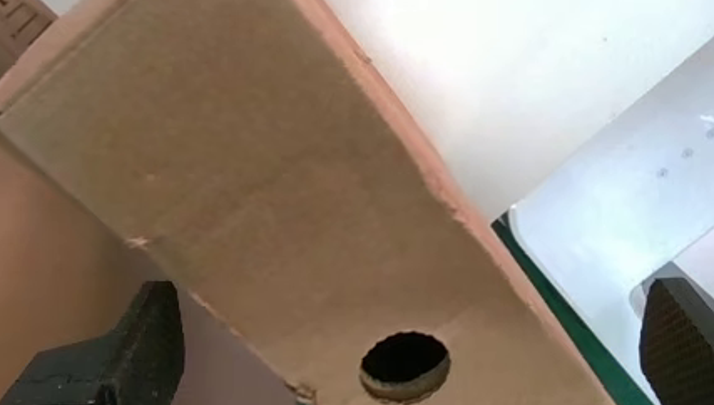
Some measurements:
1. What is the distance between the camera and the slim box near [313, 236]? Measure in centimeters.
~13.3 centimeters.
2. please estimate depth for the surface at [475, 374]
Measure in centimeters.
~15.4 centimeters.
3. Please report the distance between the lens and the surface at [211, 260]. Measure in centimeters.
~13.2 centimeters.
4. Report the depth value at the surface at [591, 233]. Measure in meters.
~0.816 meters.
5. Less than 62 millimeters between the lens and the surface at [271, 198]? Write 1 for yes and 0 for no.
0
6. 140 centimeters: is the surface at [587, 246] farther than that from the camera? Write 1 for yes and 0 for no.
0
